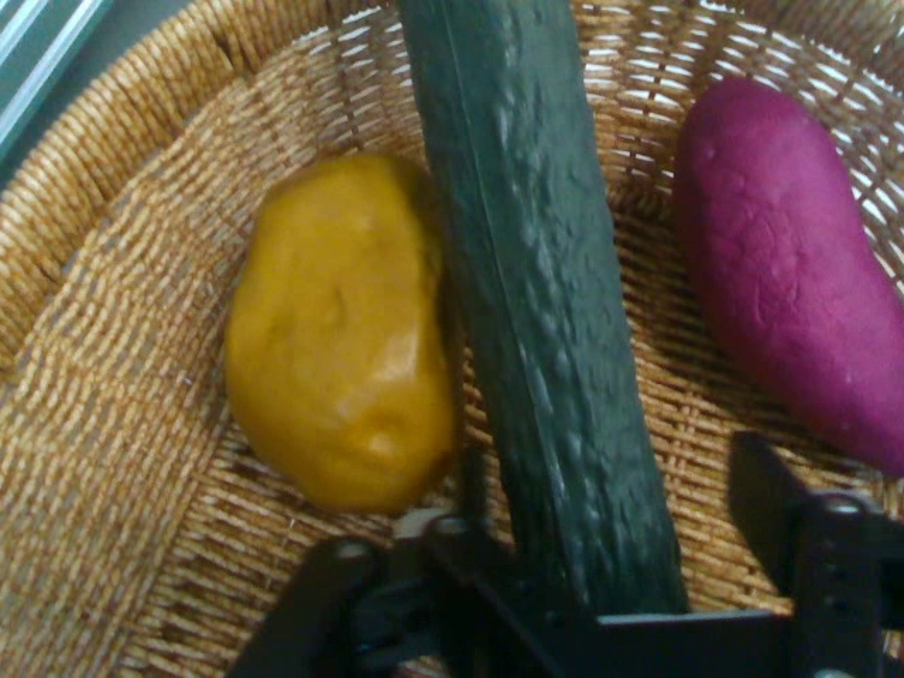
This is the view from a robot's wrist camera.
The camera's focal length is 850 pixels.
**Question:** Estimate the physical length of the yellow potato at <339, 331> from the picture. [meters] Answer in a sentence.
**Answer:** The longest visible dimension of the yellow potato at <339, 331> is 0.088 m.

**Question:** Which one is farther, camera-wise: the purple sweet potato at <790, 267> or the dark green cucumber? Answer in a sentence.
**Answer:** Between the purple sweet potato at <790, 267> and the dark green cucumber, the more distant from the lens is the purple sweet potato.

**Question:** How wide is the yellow potato at <339, 331> from the gripper's point of view (meters)? Answer in a sentence.
**Answer:** The breadth of the yellow potato at <339, 331> is about 0.052 m.

**Question:** Measure how far the purple sweet potato at <790, 267> and the yellow potato at <339, 331> are from each other. [meters] Answer in a sentence.
**Answer:** The segment joining the purple sweet potato at <790, 267> and the yellow potato at <339, 331> has a length of 0.109 m.

